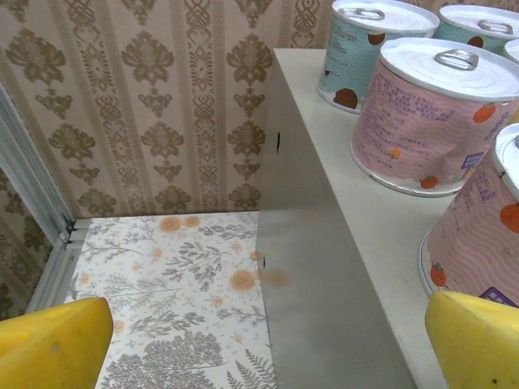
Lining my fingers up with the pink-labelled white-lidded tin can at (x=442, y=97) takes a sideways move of 80 mm right.
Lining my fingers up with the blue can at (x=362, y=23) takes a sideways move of 63 mm right.
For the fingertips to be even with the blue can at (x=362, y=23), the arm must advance 162 mm.
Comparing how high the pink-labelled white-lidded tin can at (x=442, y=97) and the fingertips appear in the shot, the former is higher.
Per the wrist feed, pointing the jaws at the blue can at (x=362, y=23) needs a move up.
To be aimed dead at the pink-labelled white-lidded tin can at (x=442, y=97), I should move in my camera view up.
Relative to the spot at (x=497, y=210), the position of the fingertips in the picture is lower.
